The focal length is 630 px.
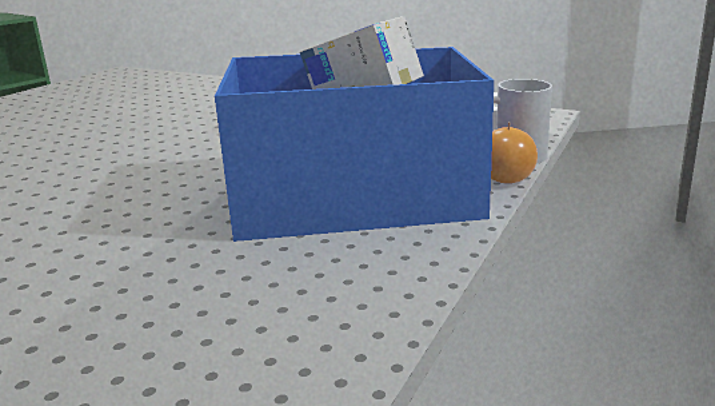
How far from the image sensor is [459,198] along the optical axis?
0.738m

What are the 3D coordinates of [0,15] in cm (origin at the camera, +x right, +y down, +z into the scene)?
(-114.8, -60.7, 210.2)

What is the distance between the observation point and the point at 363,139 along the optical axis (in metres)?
0.698

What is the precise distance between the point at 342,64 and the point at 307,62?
5.3 centimetres

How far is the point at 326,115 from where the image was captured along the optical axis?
683 mm

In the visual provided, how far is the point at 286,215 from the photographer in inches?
28.63

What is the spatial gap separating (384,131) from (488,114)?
11.9cm

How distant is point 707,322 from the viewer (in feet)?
6.562

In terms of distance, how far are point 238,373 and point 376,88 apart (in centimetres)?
32.0

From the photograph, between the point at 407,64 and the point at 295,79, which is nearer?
the point at 407,64

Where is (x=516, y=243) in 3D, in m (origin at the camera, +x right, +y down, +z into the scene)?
(0.647, 0.165, 2.542)

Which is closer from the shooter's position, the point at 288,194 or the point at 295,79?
the point at 288,194

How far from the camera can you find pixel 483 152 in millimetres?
717

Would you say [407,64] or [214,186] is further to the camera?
[214,186]

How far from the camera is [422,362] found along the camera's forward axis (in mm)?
536

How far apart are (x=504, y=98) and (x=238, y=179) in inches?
15.92

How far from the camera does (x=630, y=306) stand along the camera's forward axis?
2.106m

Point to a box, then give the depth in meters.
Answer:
(364, 58), 0.731 meters
